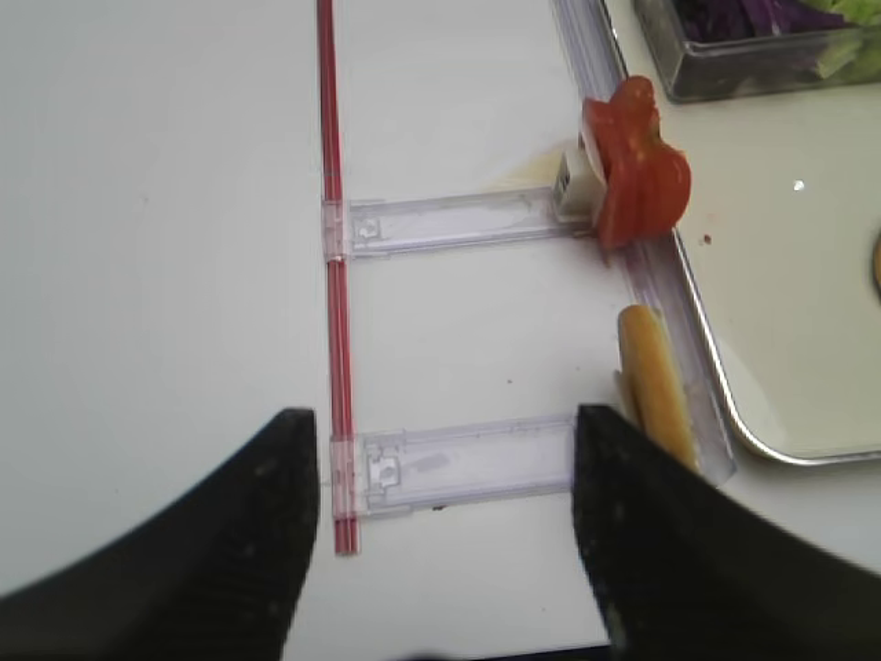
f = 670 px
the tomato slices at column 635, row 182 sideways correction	96 mm to the right
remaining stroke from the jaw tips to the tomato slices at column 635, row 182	225 mm
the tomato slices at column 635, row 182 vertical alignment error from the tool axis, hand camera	2 mm up
